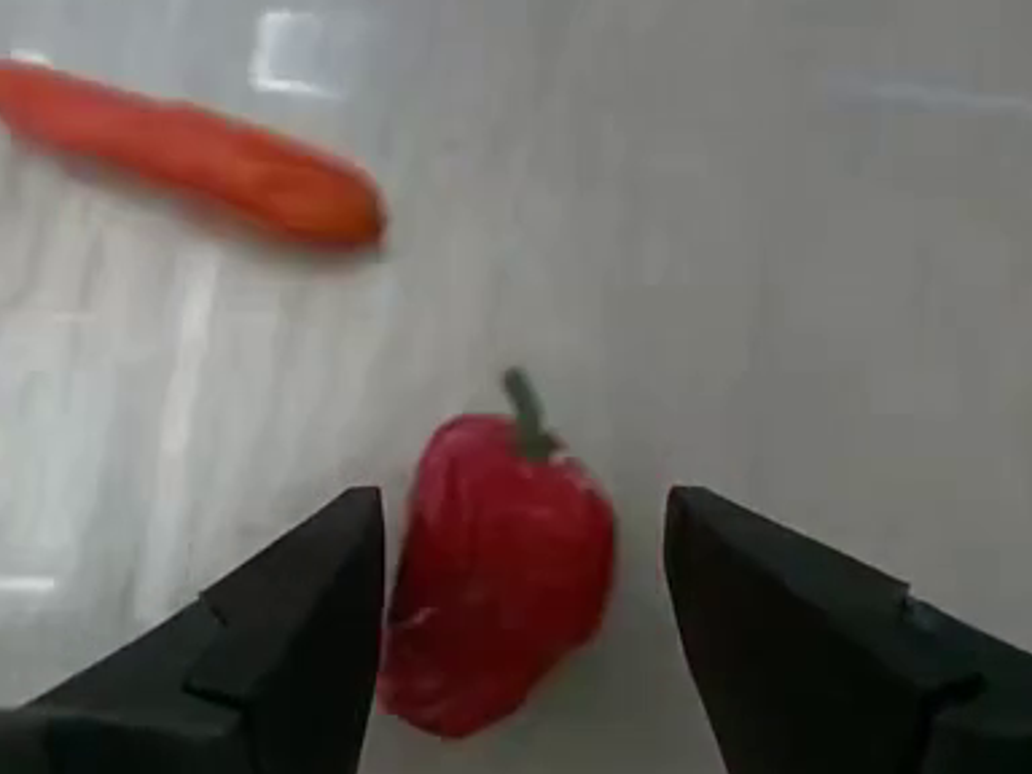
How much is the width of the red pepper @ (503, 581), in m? 0.025 m, roughly.
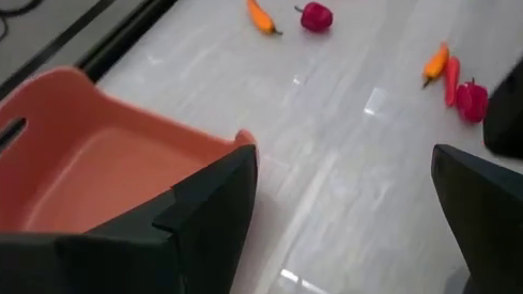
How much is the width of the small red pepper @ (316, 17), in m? 0.034 m, roughly.
